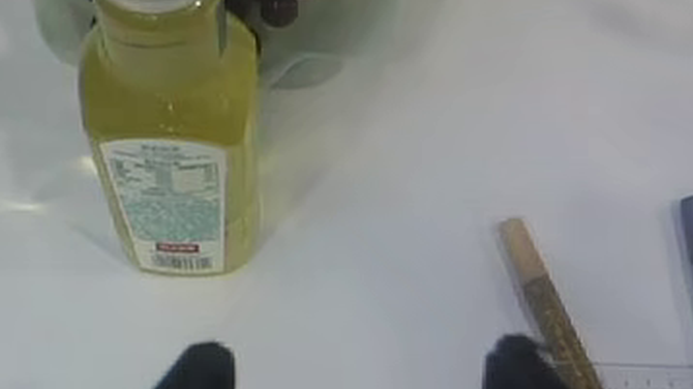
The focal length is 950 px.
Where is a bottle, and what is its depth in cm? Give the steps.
Position in the image: (171, 62)
Endpoints: (80, 72), (256, 70)
Span in the image = sqrt((256 - 80)^2 + (72 - 70)^2) = 176 px
Actual span ≈ 5.9 cm
Depth = focal length * actual span / span in the image = 950 * 5.9 / 176 = 31.8 cm
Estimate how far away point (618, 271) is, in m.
0.450
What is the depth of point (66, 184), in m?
0.451
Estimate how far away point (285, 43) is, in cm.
47.0
